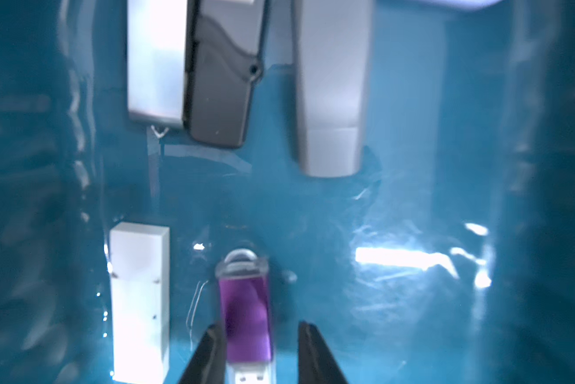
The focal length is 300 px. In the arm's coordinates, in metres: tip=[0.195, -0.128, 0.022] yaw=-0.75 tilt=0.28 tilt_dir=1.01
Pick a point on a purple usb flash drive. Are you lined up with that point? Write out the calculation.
Purple usb flash drive: pixel (243, 270)
Where the gripper would land: (266, 332)
Gap right in the image ≈ -0.007 m
Gap up in the image ≈ 0.019 m
Image right, in the arm's axes = (cos(yaw), sin(yaw)) = (cos(-0.75), sin(-0.75)) = (0.732, -0.682)
Image up, in the arm's axes = (-sin(yaw), cos(yaw)) = (0.682, 0.732)
Move = gap right · image right + gap up · image up = -0.007 · (0.732, -0.682) + 0.019 · (0.682, 0.732) = (0.008, 0.019) m
Target = tip + move = (0.195, -0.128) + (0.008, 0.019) = (0.203, -0.109) m
Distance to move = √(0.008² + 0.019²) = 0.021 m
Lined up (within 0.02 m)? 0.021 ≥ 0.02, so no
